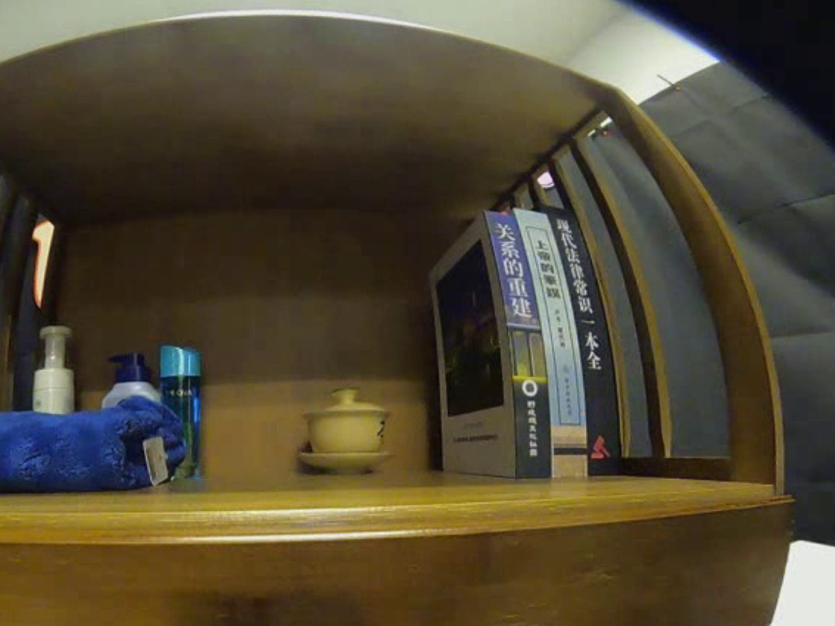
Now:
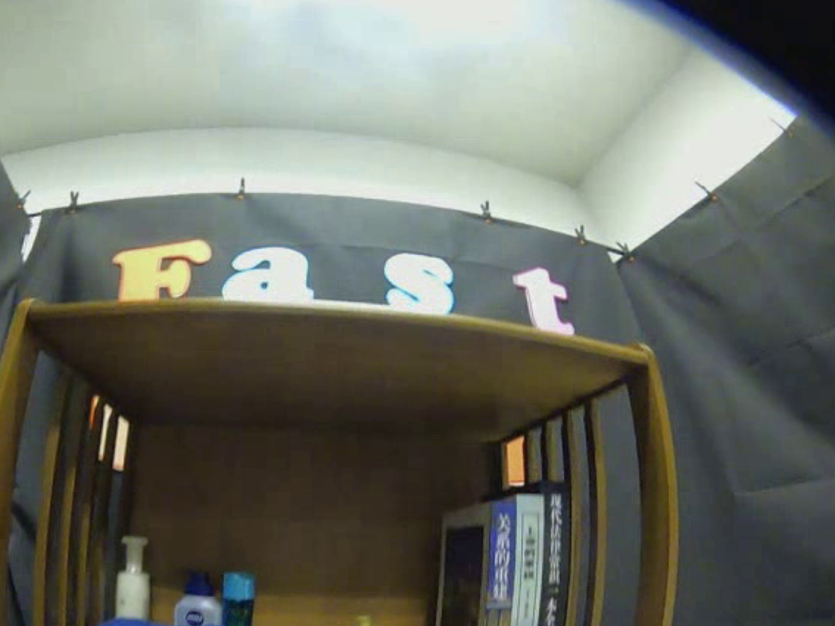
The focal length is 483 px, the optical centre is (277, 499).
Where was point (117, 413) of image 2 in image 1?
[36, 206]
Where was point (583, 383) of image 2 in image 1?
[561, 111]
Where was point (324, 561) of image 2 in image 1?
[290, 348]
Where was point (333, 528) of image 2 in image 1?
[298, 309]
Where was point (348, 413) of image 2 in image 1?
[298, 164]
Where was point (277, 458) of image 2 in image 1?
[225, 241]
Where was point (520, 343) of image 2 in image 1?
[472, 45]
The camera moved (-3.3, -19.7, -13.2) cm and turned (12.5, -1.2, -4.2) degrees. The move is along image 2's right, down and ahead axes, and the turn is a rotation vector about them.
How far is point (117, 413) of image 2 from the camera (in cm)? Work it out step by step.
In image 1: (36, 206)
Lens distortion: too large to triangulate
Depth by eye ≈ 65.9 cm
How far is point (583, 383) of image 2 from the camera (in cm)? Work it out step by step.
In image 1: (561, 111)
Lens distortion: too large to triangulate
Depth by eye ≈ 44.2 cm
